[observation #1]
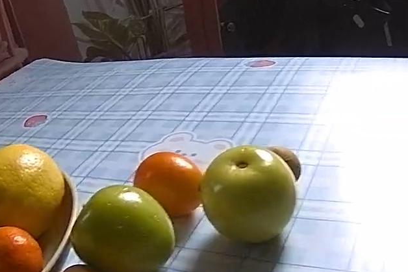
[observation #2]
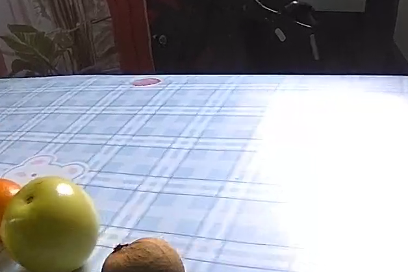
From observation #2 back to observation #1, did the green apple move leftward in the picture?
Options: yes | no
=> no
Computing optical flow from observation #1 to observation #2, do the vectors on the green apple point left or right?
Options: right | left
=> left
